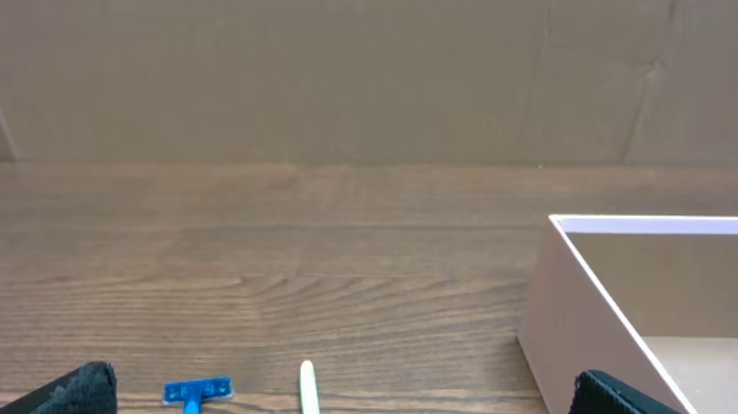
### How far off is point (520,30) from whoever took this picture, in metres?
0.552 metres

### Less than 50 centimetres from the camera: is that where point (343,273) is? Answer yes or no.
Yes

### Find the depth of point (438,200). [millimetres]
537 millimetres

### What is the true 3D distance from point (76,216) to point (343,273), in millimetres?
299 millimetres

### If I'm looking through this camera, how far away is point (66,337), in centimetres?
32.7 centimetres

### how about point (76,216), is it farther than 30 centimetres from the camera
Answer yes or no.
Yes

